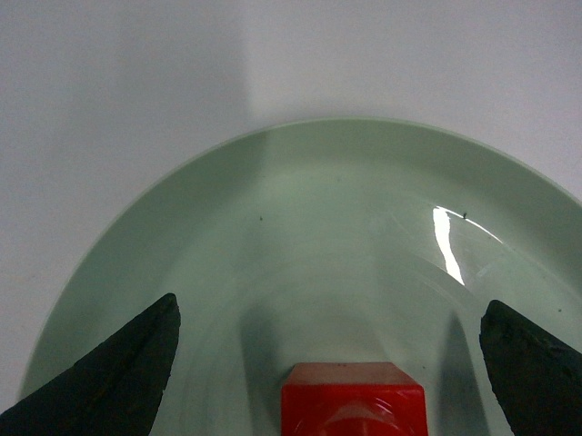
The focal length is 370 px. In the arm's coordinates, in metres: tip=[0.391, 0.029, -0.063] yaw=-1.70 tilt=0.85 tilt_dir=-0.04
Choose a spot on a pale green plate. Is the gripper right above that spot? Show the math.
Pale green plate: pixel (364, 201)
Spot straight below the gripper: (329, 313)
Offset right in the picture ≈ 0.012 m
Offset up in the picture ≈ 0.038 m
Picture right, in the arm's axes = (cos(yaw), sin(yaw)) = (cos(-1.70), sin(-1.70)) = (-0.129, -0.992)
Picture up, in the arm's axes = (-sin(yaw), cos(yaw)) = (0.992, -0.129)
Move = offset right * picture right + offset up * picture up = 0.012 * (-0.129, -0.992) + 0.038 * (0.992, -0.129) = (0.036, -0.017) m
Goal = tip + move = (0.391, 0.029) + (0.036, -0.017) = (0.427, 0.012) m
Distance to move = sqrt(0.036^2 + (-0.017)^2) = 0.040 m
Lined up (within 0.02 m)? 0.040 >= 0.02, so no
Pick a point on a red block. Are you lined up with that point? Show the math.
Red block: pixel (354, 400)
Spot straight below the gripper: (329, 313)
Offset right in the picture ≈ 0.006 m
Offset up in the picture ≈ -0.022 m
Picture right, in the arm's axes = (cos(yaw), sin(yaw)) = (cos(-1.70), sin(-1.70)) = (-0.129, -0.992)
Picture up, in the arm's axes = (-sin(yaw), cos(yaw)) = (0.992, -0.129)
Move = offset right * picture right + offset up * picture up = 0.006 * (-0.129, -0.992) + (-0.022) * (0.992, -0.129) = (-0.023, -0.003) m
Goal = tip + move = (0.391, 0.029) + (-0.023, -0.003) = (0.368, 0.026) m
Distance to move = sqrt((-0.023)^2 + (-0.003)^2) = 0.023 m
Lined up (within 0.02 m)? 0.023 >= 0.02, so no
